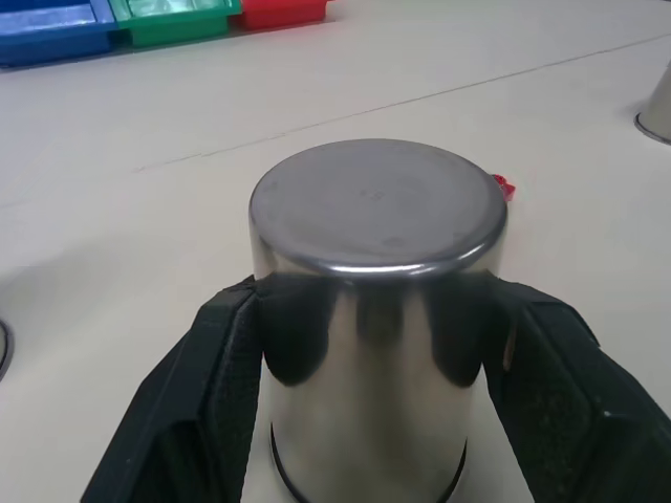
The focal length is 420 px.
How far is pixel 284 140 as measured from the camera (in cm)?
26.5

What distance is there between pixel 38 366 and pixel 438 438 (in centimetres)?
13.9

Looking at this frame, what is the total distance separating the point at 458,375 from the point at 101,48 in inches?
18.28

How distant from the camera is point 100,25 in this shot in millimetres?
375

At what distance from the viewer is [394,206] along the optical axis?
3.17 inches

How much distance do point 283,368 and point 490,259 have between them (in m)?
0.04

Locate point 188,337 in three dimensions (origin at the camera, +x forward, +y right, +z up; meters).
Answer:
(0.071, -0.025, -0.015)

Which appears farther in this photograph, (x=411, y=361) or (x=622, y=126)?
(x=622, y=126)

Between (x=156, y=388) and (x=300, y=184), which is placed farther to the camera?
(x=300, y=184)

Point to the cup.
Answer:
(376,314)

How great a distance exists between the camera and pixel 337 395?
7.8 cm

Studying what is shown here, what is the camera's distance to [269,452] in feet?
0.36

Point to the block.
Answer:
[504,188]

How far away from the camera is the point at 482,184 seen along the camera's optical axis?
0.08 metres

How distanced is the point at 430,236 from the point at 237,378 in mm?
42

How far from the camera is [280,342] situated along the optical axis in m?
0.08

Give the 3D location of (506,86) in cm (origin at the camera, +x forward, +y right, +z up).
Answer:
(32.4, 13.5, 13.2)

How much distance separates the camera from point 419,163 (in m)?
0.09

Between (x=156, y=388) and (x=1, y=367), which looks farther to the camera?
(x=1, y=367)
